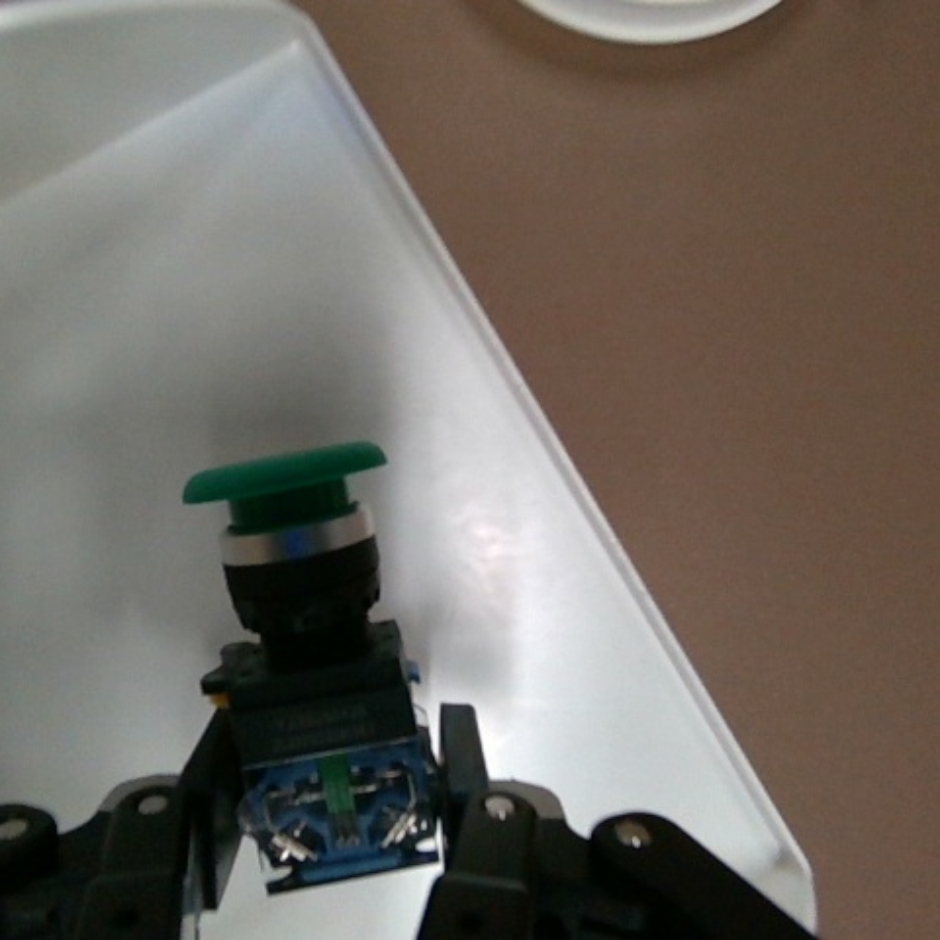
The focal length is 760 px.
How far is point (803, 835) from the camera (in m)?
0.264
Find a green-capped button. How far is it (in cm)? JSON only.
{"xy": [284, 490], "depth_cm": 14.0}
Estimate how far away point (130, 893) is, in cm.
9.2
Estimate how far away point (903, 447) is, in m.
0.267
